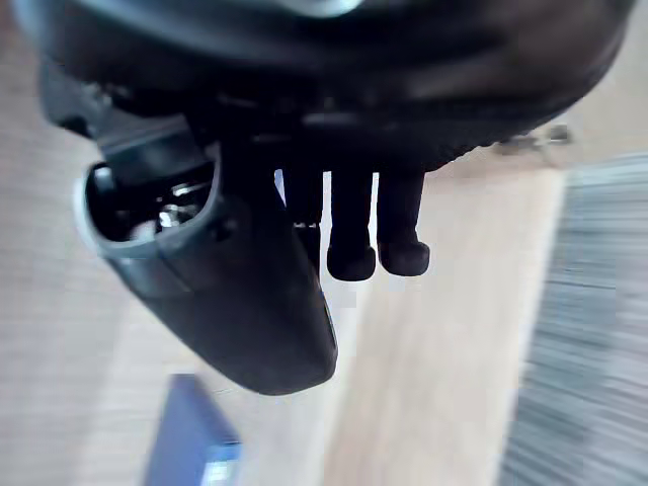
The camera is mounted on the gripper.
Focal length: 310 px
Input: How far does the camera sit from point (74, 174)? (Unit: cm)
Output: Somewhere near 40.7 cm.
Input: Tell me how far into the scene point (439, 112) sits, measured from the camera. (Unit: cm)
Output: Close to 5.2 cm.
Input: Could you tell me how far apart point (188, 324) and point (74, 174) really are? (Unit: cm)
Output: roughly 47.2 cm
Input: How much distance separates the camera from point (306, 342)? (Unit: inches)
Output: Somewhere near 3.6 in.
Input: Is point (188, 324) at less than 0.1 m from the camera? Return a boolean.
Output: true
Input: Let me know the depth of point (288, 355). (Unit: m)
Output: Somewhere near 0.091 m.
